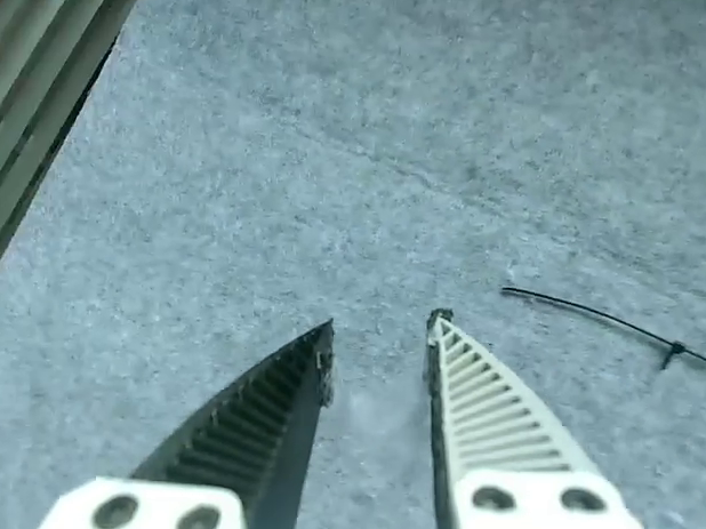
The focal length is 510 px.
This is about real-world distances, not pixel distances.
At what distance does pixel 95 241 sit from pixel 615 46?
0.315 metres

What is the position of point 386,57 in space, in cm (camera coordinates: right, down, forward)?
(1.9, -11.6, 28.9)

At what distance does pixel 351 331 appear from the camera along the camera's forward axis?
267mm

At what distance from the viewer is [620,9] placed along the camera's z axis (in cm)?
25.5

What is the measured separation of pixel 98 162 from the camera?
337mm

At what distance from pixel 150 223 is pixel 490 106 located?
0.210m

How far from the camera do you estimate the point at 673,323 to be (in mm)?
224

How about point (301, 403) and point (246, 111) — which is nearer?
point (301, 403)

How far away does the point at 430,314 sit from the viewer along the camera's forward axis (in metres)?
0.257

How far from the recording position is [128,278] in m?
0.315

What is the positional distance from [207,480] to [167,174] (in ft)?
0.883

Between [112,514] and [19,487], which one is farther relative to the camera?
[19,487]

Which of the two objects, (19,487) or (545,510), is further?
(19,487)

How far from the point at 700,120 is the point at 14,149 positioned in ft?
1.366

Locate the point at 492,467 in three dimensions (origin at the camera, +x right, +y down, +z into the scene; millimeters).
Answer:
(23, 33, 84)

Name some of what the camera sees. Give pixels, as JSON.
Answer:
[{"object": "thin black cable tie", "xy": [603, 315]}]

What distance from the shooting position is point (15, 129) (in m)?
0.359

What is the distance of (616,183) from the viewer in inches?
9.49
